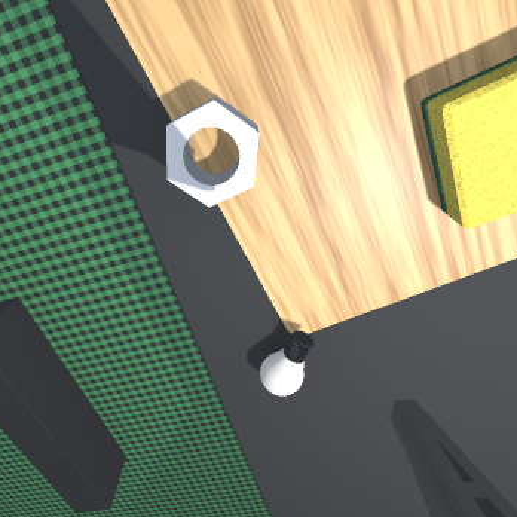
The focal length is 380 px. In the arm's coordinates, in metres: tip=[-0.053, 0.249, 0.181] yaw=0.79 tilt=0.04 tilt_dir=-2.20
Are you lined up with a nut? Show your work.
Nut: at (192, 173)
Going straight down, the gripper lands at: (215, 220)
Gap right in the image ≈ -0.010 m
Gap up in the image ≈ 0.028 m
Image right, in the arm's axes = (cos(yaw), sin(yaw)) = (cos(0.79), sin(0.79)) = (0.704, 0.710)
Image up, in the arm's axes = (-sin(yaw), cos(yaw)) = (-0.710, 0.704)
Move = gap right * image right + gap up * image up = -0.010 * (0.704, 0.710) + 0.028 * (-0.710, 0.704) = (-0.027, 0.013) m
New position = tip + move = (-0.053, 0.249) + (-0.027, 0.013) = (-0.080, 0.262) m
Length of the move = sqrt((-0.027)^2 + 0.013^2) = 0.030 m
Lined up (within 0.02 m)? 0.030 >= 0.02, so no
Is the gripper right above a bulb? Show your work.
Bulb: at (287, 366)
Going straight down, the gripper lands at: (215, 220)
Gap right in the image ≈ 0.043 m
Gap up in the image ≈ -0.079 m
Image right, in the arm's axes = (cos(yaw), sin(yaw)) = (cos(0.79), sin(0.79)) = (0.704, 0.710)
Image up, in the arm's axes = (-sin(yaw), cos(yaw)) = (-0.710, 0.704)
Move = gap right * image right + gap up * image up = 0.043 * (0.704, 0.710) + (-0.079) * (-0.710, 0.704) = (0.086, -0.025) m
New position = tip + move = (-0.053, 0.249) + (0.086, -0.025) = (0.033, 0.224) m
Length of the move = sqrt(0.086^2 + (-0.025)^2) = 0.090 m
Lined up (within 0.02 m)? 0.090 >= 0.02, so no
